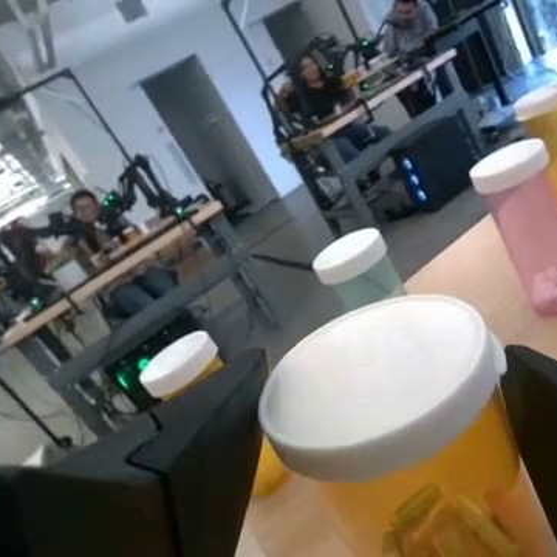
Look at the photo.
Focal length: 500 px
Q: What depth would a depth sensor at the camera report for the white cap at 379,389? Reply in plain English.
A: Measured from the camera, the white cap at 379,389 is 4 in away.
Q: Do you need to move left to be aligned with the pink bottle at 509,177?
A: Nope.
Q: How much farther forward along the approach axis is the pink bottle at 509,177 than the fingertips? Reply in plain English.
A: In the gripper's forward direction, the gap from the tips to the pink bottle at 509,177 measures 3 in.
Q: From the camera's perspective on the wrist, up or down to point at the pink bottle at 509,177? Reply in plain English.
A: In the camera picture, the jaws need to travel toward the pink bottle at 509,177 by going up.
